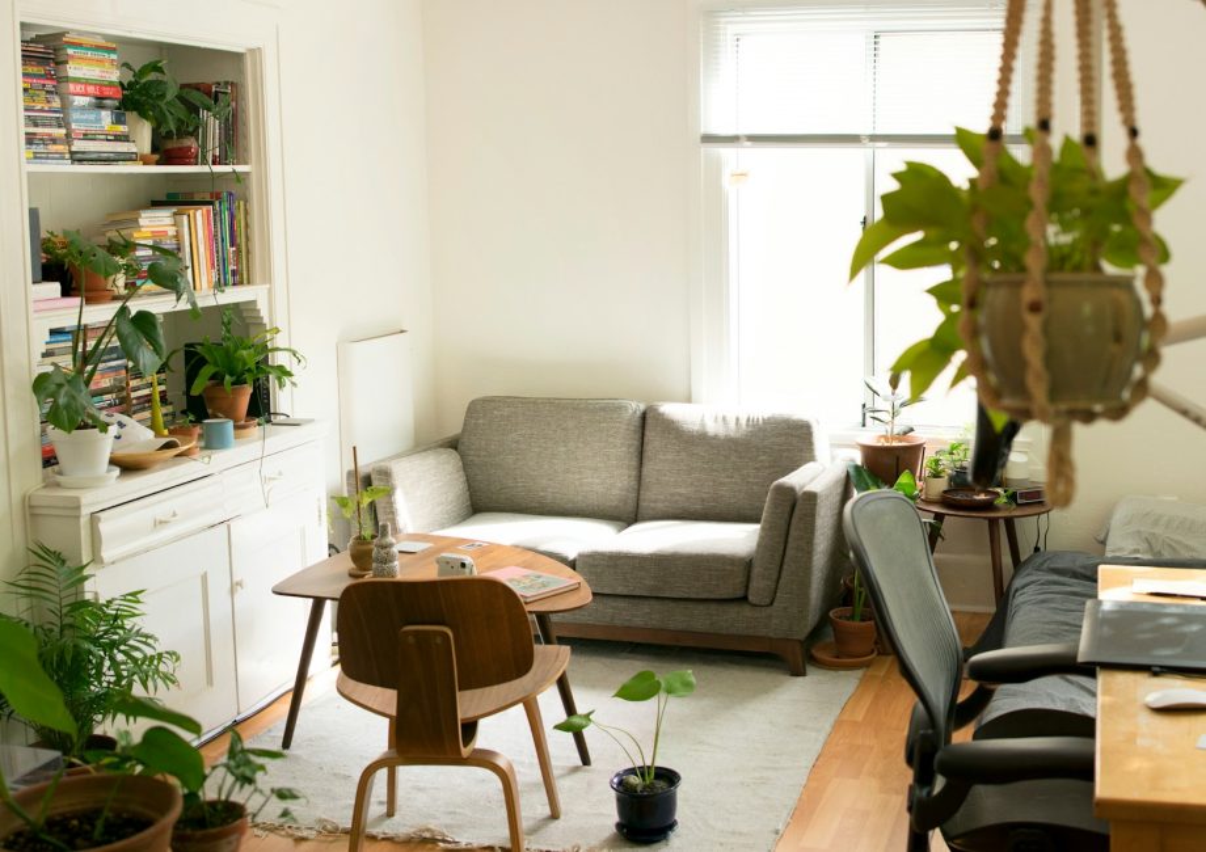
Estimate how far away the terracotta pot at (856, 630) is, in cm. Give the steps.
Opposite edges: (850, 607), (850, 659)
Physical size ≈ 18.5 cm
Apparent size = 659 − 607 = 52 px
Focal length ≈ 1450 px
Depth = focal length × physical size / apparent size = 1450 × 18.5 / 52 = 515.9 cm
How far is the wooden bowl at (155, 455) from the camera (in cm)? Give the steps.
Opposite edges: (114, 465), (195, 440)
Physical size ≈ 24.3 cm
Apparent size = √((195 − 114)² + (465 − 440)²) = 85 px
Depth = focal length × physical size / apparent size = 1450 × 24.3 / 85 = 414.5 cm
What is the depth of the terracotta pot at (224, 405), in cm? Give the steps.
Opposite edges: (202, 393), (252, 393)
Physical size ≈ 16.1 cm
Apparent size = 252 − 202 = 50 px
Depth = focal length × physical size / apparent size = 1450 × 16.1 / 50 = 466.9 cm
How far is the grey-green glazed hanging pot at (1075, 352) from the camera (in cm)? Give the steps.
Opposite edges: (980, 343), (1144, 343)
Physical size ≈ 11.9 cm
Apparent size = 1144 − 980 = 164 px
Depth = focal length × physical size / apparent size = 1450 × 11.9 / 164 = 105.2 cm
